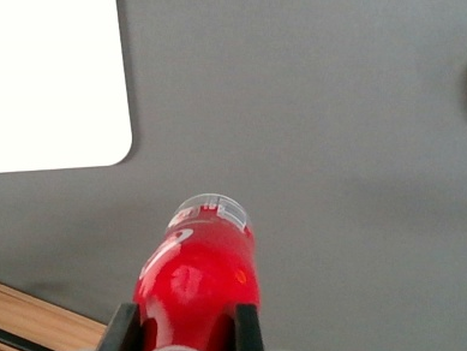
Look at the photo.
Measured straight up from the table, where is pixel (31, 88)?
0.0 inches.
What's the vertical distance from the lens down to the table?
21.5 inches.
